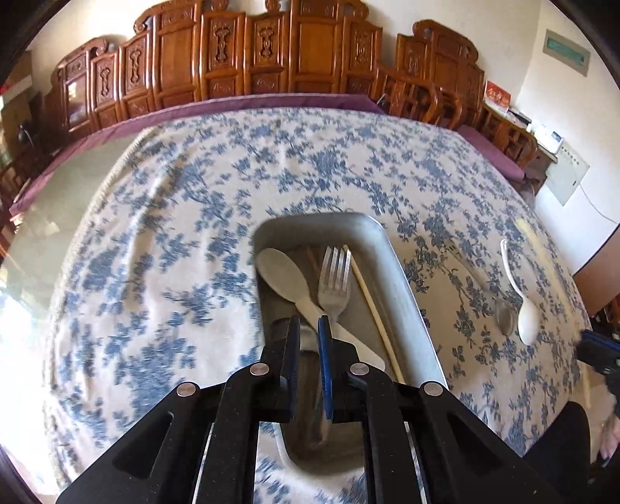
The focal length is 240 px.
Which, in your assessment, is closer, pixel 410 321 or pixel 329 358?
pixel 329 358

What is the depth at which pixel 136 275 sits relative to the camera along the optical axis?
0.220m

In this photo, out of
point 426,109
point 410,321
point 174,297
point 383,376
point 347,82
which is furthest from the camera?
point 347,82

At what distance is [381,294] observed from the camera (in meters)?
0.235

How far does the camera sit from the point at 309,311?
0.677 ft

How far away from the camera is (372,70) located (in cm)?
92.2

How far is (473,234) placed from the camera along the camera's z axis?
1.037 feet

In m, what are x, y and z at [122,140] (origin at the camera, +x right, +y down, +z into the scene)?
(-0.505, -0.332, 0.426)

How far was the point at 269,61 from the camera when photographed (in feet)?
2.760

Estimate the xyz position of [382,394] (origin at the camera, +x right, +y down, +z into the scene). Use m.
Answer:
(0.023, 0.042, 0.066)

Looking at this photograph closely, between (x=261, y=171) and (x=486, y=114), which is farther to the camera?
(x=486, y=114)

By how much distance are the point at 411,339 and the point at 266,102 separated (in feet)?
3.407

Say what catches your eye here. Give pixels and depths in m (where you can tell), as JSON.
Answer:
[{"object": "metal fork", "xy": [334, 279], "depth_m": 0.225}, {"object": "grey metal tray", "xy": [403, 271]}, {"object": "pale chopstick", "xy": [371, 306], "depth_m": 0.225}, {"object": "white spoon", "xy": [282, 275], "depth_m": 0.223}]

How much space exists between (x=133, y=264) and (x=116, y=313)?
0.063 metres

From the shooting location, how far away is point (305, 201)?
31.0 centimetres

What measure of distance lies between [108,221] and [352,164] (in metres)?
0.411

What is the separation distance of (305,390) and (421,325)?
108mm

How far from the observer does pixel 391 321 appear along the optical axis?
217mm
